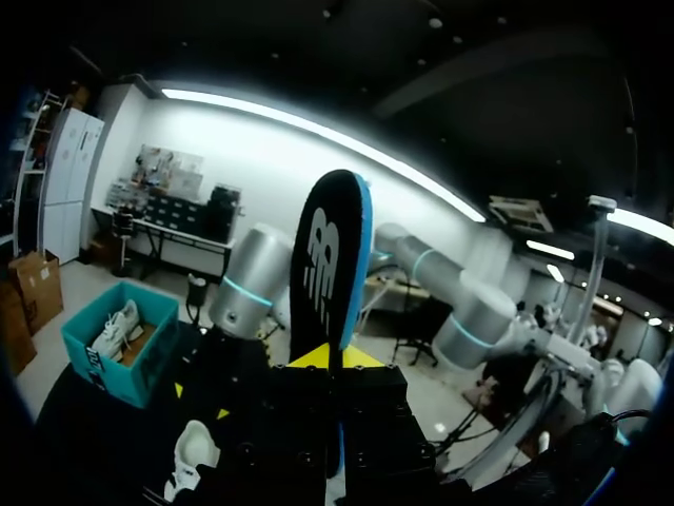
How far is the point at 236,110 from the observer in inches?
94.13

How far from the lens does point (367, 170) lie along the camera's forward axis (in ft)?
10.61

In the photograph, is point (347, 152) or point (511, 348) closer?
point (511, 348)

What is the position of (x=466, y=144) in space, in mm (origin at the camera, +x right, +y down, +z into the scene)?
(2003, -1809, 2763)

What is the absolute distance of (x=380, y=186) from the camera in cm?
336.4

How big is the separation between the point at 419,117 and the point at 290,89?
187.5cm

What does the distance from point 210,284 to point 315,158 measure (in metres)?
2.37

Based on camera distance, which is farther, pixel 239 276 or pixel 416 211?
pixel 416 211

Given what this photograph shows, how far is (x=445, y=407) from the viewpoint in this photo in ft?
5.71

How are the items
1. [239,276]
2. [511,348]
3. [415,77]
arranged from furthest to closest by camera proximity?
1. [415,77]
2. [511,348]
3. [239,276]

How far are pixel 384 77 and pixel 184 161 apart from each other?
284.3 centimetres

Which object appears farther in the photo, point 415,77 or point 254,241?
point 415,77

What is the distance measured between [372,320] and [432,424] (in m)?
2.17

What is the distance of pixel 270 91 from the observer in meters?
2.22

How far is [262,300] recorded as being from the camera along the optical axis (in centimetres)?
34.0

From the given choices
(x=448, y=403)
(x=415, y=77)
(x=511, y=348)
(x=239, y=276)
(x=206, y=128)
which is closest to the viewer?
(x=239, y=276)

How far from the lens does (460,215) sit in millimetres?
4100

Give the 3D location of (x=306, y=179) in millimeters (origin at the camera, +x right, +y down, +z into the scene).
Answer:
(-450, -1115, 2957)

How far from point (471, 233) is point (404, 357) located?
10.657 ft

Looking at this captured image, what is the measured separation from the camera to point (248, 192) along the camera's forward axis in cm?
271.9

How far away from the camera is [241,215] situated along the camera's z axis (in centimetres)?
275.4

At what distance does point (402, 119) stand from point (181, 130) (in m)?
3.31

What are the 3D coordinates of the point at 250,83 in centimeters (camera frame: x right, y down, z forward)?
(-118.6, -234.0, 209.8)
